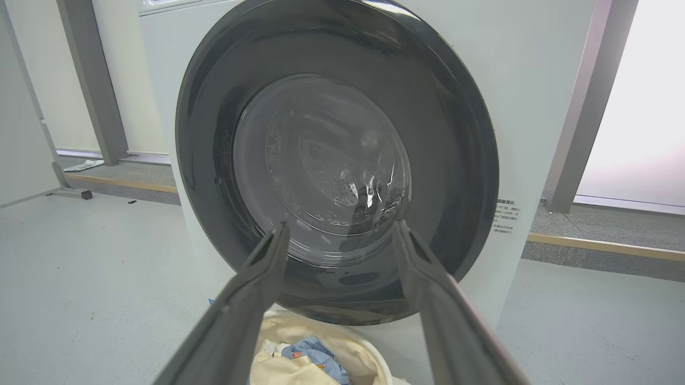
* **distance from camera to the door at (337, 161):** 0.412 m
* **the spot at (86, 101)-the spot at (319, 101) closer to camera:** the spot at (319, 101)
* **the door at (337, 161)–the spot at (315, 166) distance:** 0.042 m
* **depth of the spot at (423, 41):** 0.258 m
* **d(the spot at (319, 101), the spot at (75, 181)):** 2.037 m
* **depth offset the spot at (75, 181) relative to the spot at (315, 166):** 1.161 m
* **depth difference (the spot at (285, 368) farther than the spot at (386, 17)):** 0.125 m
